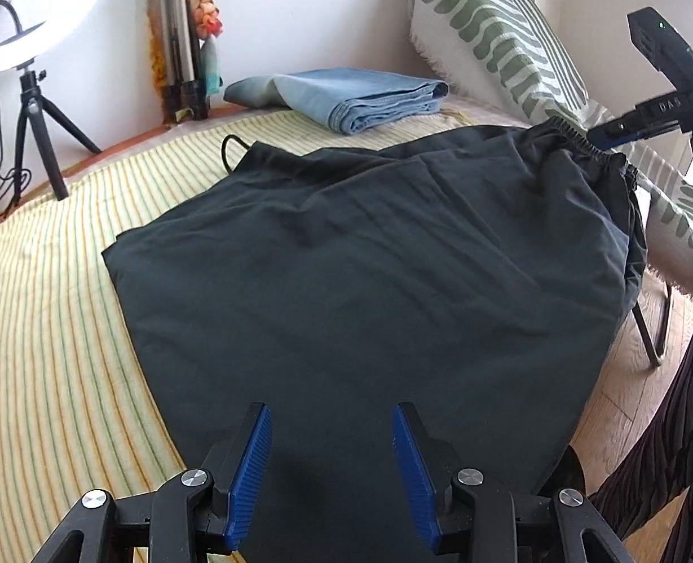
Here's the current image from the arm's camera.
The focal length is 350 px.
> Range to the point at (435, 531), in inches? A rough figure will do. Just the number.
2
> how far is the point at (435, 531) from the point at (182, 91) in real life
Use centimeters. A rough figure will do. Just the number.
57
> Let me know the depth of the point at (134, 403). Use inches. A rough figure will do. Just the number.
6
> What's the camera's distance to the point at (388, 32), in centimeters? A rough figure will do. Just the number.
67
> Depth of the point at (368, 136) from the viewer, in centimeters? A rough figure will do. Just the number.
38
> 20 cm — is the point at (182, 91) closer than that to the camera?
nope
